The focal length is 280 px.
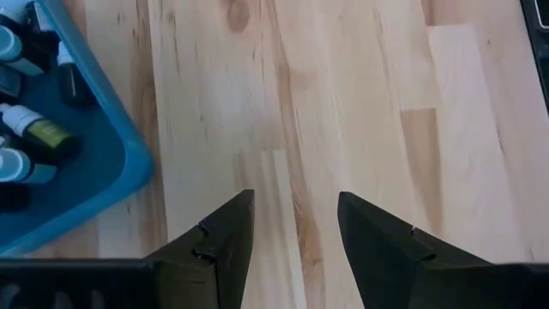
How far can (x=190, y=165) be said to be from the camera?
0.641 ft

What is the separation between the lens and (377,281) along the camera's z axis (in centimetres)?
7.7

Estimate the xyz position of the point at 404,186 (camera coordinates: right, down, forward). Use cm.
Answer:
(9.8, 2.2, 21.1)

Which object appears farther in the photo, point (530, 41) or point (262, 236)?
point (530, 41)

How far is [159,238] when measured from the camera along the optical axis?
7.36 inches

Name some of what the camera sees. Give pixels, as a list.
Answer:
- teal plastic box (129,172)

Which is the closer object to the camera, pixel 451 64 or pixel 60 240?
pixel 60 240

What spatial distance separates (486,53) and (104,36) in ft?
1.01

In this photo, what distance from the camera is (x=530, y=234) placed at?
0.22 metres

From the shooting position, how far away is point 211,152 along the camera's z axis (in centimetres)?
19.8

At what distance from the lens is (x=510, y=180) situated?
0.22m

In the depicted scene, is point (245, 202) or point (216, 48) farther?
point (216, 48)

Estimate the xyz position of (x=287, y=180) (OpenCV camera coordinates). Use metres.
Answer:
(0.008, 0.017, 0.202)

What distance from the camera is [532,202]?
8.76 inches

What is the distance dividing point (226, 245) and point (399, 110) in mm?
197

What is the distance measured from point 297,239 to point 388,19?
0.631 ft

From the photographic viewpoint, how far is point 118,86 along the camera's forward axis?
0.20m

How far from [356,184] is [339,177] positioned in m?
0.01
